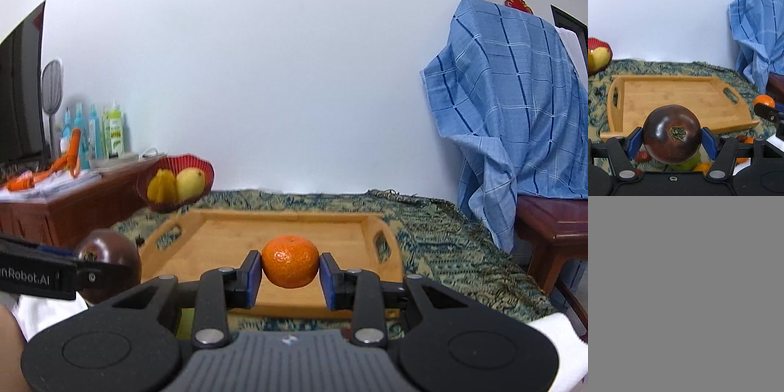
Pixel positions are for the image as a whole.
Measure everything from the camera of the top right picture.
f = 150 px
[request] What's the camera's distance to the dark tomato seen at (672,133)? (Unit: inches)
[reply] 5.1 in
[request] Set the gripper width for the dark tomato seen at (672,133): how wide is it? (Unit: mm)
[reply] 52 mm
